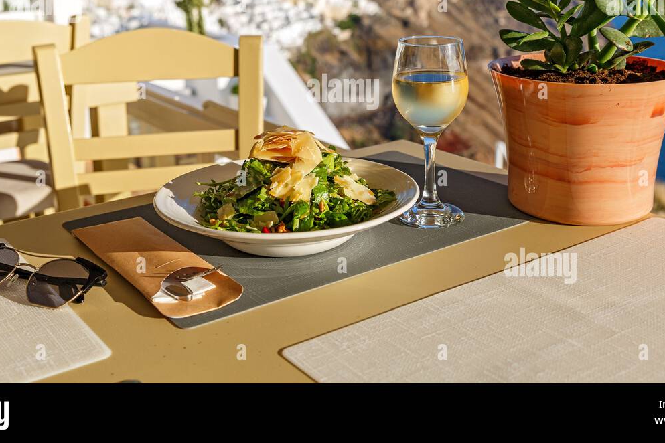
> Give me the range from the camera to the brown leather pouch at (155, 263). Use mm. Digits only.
964
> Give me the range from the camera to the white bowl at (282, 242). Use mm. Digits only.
936
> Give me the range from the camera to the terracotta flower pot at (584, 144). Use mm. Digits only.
1035
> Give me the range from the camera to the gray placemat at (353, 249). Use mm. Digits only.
1005
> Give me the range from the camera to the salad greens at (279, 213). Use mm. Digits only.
971
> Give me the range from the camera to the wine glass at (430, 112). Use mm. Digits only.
1036
